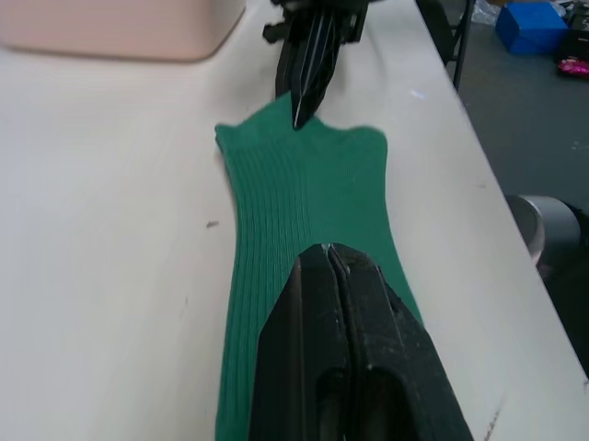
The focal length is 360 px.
Does the point at <510, 389> appear deeper in the image than the point at <546, 230>? (yes/no)
No
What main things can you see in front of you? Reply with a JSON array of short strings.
["green ribbed fabric item", "white tabletop", "black gripper fingers", "second black gripper", "pale pink container", "blue box", "grey cylindrical object"]
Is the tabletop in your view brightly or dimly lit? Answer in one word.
Brightly
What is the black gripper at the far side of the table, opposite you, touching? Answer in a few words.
the green ribbed fabric
